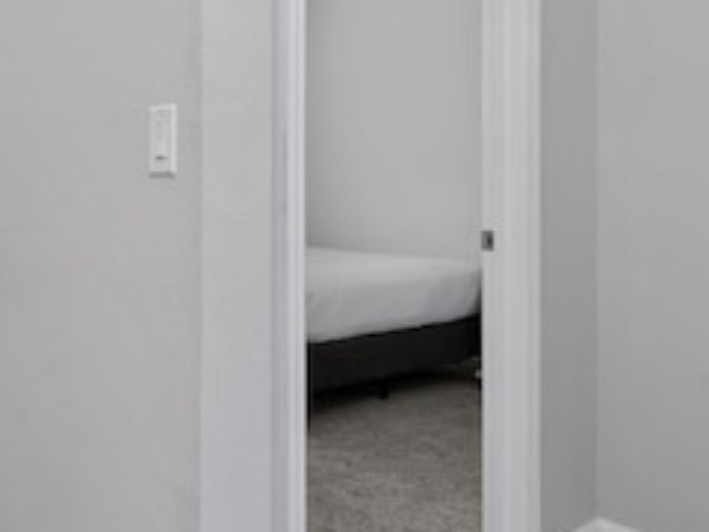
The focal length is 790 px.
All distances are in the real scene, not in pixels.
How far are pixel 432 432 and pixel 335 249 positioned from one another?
6.69ft

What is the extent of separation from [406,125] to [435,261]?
3.48 feet

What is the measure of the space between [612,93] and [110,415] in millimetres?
1604

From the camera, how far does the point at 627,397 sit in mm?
2333

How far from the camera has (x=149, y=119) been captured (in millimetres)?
1270

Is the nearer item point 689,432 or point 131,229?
point 131,229

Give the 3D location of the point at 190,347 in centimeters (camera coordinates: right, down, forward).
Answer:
(-27, 13, 122)

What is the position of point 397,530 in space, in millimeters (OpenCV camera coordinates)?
(94, 775, 2449)

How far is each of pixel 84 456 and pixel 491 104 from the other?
134 centimetres

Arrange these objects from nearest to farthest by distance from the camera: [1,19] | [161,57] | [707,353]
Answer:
[161,57] < [1,19] < [707,353]

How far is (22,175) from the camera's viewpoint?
163cm

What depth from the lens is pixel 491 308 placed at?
2139 mm

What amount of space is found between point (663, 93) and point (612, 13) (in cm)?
26

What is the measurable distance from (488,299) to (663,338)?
0.47 metres

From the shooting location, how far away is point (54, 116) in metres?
1.51

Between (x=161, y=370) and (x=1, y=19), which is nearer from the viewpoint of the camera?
(x=161, y=370)

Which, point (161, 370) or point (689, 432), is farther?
point (689, 432)

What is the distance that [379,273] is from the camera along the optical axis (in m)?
3.76

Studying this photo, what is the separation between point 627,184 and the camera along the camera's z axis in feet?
7.53

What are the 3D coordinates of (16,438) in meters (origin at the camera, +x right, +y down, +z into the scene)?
(-0.77, 0.40, 1.69)

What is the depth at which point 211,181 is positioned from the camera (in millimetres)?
1193

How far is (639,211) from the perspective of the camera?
2285 millimetres

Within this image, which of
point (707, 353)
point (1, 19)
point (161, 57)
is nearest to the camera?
point (161, 57)
